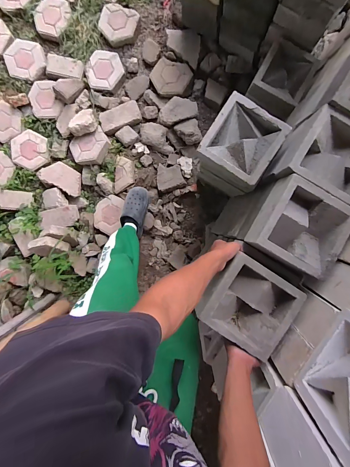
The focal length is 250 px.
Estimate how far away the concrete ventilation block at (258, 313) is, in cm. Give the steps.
Opposite edges: (211, 280), (287, 330)
Physical size ≈ 23.2 cm
Apparent size = sqrt((287 - 211)^2 + (330 - 280)^2) = 91 px
Distance from the camera = focal length * physical size / apparent size = 250 * 23.2 / 91 = 63.7 cm
